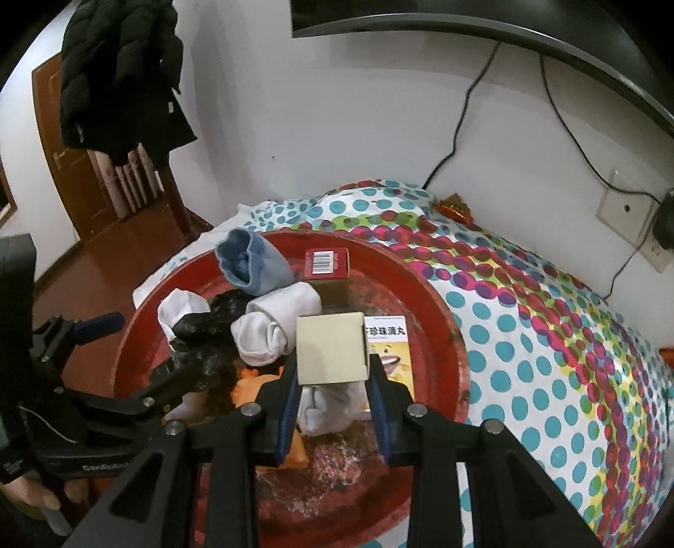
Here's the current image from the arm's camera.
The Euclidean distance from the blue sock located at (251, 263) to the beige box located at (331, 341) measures 13 cm.
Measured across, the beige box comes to 3 cm.
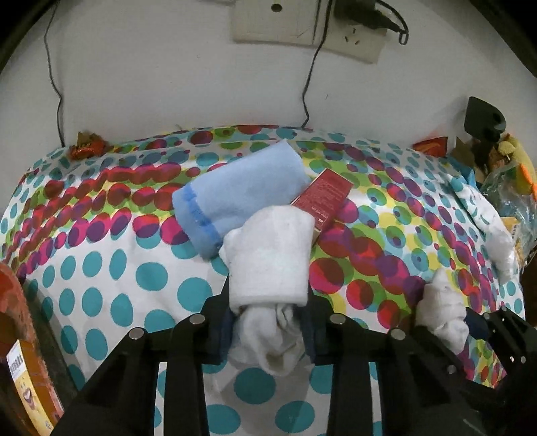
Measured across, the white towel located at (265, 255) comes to 4 cm.
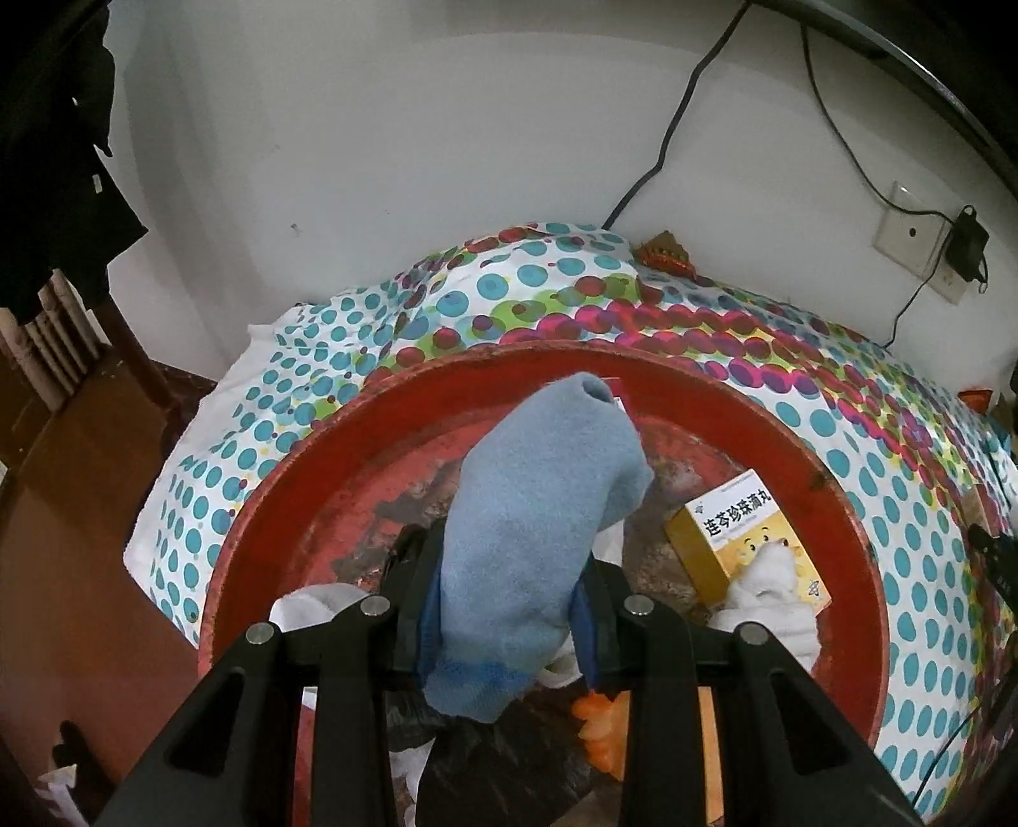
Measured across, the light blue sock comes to 4 cm.
